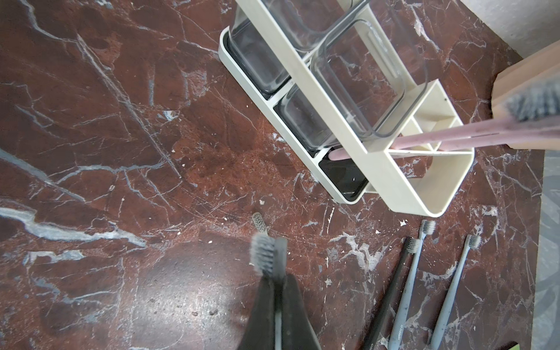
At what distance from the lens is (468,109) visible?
1.171 ft

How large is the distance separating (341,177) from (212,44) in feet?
0.655

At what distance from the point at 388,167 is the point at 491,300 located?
0.442 metres

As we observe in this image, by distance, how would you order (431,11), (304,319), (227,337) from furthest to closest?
1. (431,11)
2. (227,337)
3. (304,319)

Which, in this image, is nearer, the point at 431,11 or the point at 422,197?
the point at 422,197

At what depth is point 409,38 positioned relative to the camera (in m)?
0.311

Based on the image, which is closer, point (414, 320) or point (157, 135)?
point (157, 135)

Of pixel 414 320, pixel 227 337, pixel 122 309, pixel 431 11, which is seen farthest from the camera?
pixel 431 11

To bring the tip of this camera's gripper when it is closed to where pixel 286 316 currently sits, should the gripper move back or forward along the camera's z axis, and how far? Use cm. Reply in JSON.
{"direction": "back", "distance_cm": 2.7}

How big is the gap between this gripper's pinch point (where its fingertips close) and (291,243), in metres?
0.137

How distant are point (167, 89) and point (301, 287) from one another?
0.246 m

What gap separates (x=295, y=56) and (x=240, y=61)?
89 millimetres

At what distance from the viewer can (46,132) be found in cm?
16.0

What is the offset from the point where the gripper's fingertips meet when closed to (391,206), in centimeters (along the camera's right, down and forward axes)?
(9.8, -2.4, 7.5)

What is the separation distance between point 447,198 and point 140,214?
0.263 metres

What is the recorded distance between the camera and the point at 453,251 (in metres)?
0.329

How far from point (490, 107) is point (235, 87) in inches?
19.34

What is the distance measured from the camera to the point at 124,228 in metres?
0.175

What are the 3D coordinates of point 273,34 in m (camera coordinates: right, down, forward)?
(-0.003, -0.087, 0.131)

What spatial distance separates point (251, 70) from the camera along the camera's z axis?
199mm

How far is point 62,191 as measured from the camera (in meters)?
0.162

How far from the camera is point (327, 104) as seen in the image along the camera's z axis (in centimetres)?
14.1

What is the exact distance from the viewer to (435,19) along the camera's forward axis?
0.334m

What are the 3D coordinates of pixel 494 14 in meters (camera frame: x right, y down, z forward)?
(0.423, -0.292, 0.383)

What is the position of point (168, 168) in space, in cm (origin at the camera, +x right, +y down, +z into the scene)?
(-10.6, -0.5, 18.9)

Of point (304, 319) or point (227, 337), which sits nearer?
point (304, 319)

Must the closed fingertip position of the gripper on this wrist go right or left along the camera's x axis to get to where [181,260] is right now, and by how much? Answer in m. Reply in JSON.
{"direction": "left", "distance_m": 0.094}
